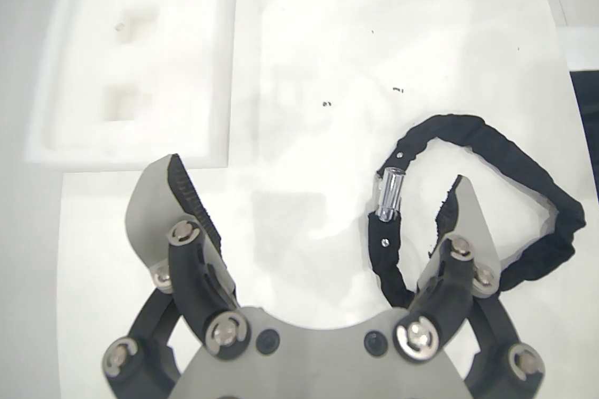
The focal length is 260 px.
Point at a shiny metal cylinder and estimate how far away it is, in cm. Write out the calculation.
Pixel: (393, 176)
Endpoints: (385, 221), (395, 167)
Size in the image = √((395 − 385)² + (221 − 167)²) = 55 px
Actual size ≈ 5.0 cm
Distance from the camera = focal length × actual size / size in the image = 260 × 5.0 / 55 = 23.6 cm
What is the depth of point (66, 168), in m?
0.239
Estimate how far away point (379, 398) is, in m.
0.049
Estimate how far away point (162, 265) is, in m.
0.082
